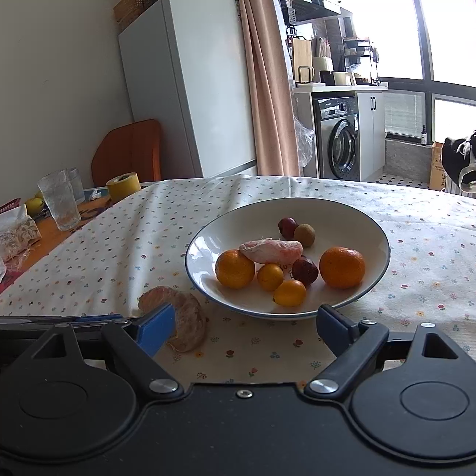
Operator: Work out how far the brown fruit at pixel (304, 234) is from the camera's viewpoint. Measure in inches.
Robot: 12 inches
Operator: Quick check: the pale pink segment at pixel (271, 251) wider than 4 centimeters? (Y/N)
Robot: N
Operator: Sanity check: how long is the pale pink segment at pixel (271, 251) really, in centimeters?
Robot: 6 centimeters
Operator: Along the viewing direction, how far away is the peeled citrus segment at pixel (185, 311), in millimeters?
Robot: 232 millimeters
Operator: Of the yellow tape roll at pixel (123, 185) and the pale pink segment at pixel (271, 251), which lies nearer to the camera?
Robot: the pale pink segment
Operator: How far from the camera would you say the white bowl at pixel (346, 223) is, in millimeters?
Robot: 306 millimeters
